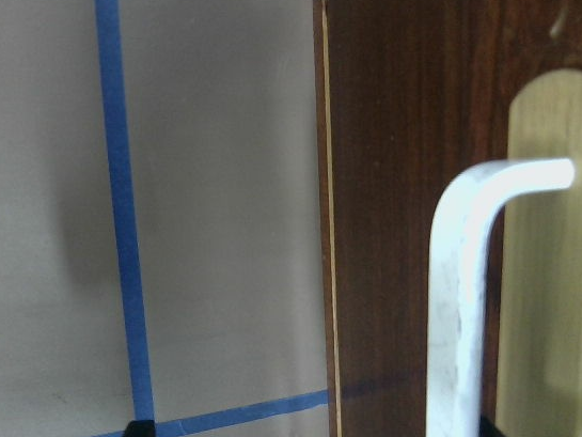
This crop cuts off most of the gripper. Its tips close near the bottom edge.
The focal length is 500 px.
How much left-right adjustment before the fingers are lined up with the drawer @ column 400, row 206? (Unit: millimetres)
42 mm right
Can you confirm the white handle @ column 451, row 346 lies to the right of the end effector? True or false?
true
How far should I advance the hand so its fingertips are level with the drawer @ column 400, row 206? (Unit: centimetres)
4.7 cm
